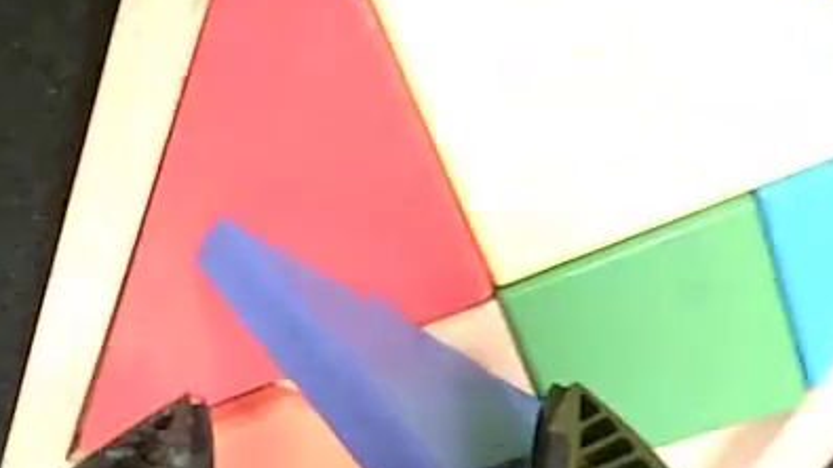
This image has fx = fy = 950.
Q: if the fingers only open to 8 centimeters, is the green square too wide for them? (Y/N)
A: N
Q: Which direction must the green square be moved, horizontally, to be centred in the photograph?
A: left
